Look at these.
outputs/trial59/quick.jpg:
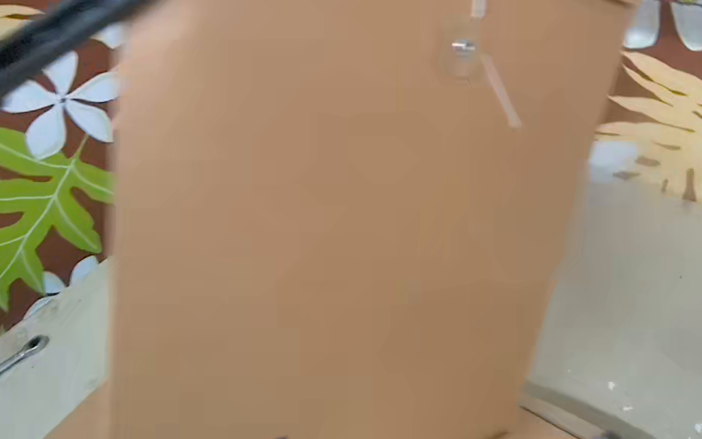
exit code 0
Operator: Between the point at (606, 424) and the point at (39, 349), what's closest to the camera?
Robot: The point at (606, 424)
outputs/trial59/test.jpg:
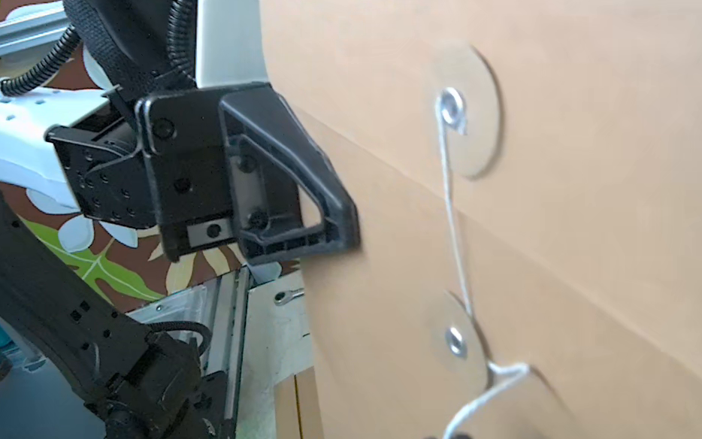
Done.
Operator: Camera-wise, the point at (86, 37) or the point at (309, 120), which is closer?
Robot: The point at (309, 120)
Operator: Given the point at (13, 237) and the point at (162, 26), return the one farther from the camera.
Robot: The point at (13, 237)
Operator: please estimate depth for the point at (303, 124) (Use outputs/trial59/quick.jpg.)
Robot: Approximately 18.3 cm
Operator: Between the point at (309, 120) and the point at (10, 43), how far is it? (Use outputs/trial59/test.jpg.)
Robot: Approximately 62.2 cm
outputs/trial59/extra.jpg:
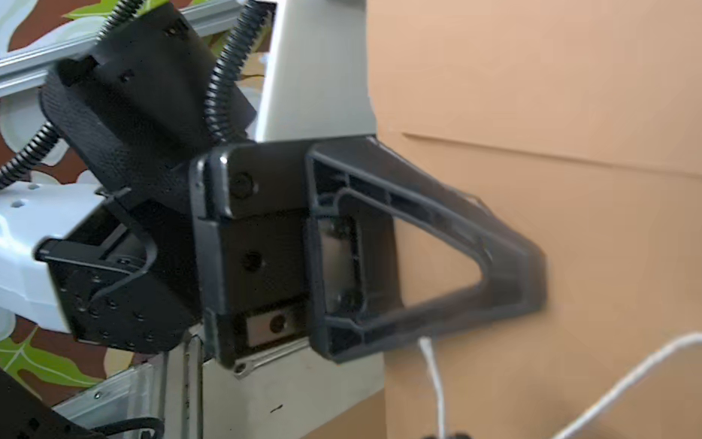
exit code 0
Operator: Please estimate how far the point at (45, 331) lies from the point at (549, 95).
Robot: Approximately 79.3 cm
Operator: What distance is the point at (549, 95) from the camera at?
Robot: Approximately 10.3 cm
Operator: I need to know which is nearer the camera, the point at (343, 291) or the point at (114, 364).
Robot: The point at (343, 291)
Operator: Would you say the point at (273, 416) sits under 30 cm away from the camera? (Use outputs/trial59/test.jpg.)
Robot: No
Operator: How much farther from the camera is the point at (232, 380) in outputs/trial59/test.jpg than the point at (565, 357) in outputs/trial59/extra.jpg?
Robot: 58.1 cm
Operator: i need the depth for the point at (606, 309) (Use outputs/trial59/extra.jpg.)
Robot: Approximately 10.2 cm
